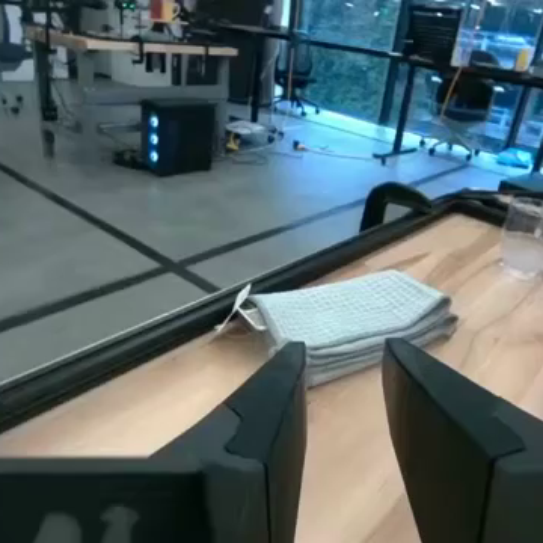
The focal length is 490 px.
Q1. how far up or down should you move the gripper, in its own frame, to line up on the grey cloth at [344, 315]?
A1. 121mm down

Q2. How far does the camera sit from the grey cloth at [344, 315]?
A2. 422mm

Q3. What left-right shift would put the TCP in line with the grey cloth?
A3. 29mm to the right

